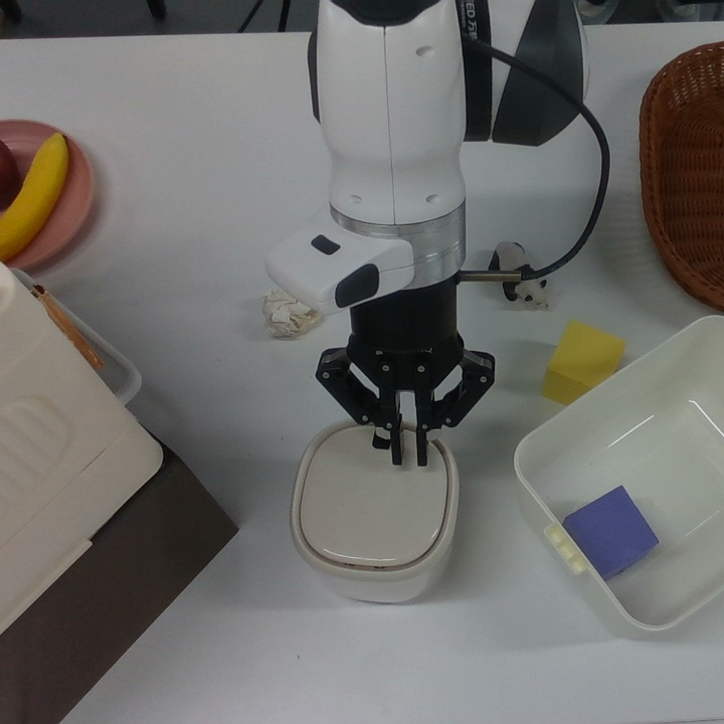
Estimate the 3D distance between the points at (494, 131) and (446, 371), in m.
0.17
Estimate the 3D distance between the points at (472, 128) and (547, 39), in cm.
7.6
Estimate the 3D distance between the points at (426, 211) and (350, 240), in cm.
5.0
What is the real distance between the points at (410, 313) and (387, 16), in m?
0.19
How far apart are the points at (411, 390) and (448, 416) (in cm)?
3.6
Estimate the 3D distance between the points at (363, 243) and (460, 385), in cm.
16.5
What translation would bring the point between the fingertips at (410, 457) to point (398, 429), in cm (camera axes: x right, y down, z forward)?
-0.8, -2.3, -2.2
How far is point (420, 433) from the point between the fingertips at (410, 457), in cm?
3.8
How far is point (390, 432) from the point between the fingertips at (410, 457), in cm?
3.9
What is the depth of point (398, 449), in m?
0.70
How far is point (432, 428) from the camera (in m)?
0.69
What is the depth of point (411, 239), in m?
0.55
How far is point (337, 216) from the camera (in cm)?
55.9
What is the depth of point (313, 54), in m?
0.57
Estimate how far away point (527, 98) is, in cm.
58.1
